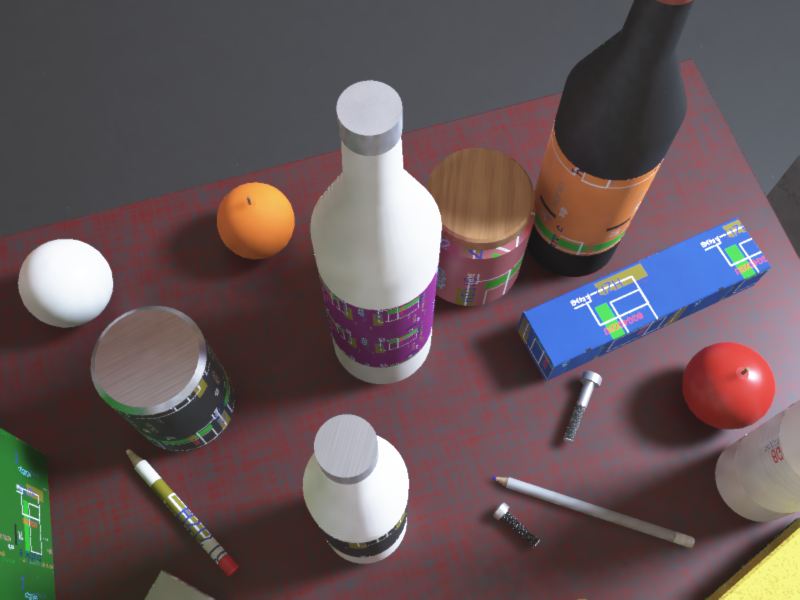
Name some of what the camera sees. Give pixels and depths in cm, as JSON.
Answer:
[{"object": "pen", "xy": [183, 514], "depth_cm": 60.6}, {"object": "bolt", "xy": [582, 403], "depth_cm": 63.6}]

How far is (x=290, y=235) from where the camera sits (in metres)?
0.67

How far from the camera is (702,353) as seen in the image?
2.027ft

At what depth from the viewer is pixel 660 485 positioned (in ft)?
2.05

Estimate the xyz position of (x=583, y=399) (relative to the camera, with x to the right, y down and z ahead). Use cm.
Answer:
(13.6, 7.4, 63.7)

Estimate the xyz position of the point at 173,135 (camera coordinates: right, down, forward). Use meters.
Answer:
(-0.476, -0.346, 1.804)

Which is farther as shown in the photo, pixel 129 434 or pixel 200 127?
pixel 200 127

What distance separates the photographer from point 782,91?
6.062ft

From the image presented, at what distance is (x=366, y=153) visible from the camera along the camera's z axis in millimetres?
399

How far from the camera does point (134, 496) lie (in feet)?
2.04

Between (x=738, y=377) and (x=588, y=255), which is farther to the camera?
(x=588, y=255)

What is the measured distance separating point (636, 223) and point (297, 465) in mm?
336

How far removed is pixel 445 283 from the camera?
0.65 metres

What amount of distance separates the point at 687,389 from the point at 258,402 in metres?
0.32

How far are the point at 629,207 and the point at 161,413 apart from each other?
1.118 ft

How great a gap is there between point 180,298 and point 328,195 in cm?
25.5

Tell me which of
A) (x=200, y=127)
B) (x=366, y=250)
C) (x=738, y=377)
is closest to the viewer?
(x=366, y=250)

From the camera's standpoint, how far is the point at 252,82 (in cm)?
185.7
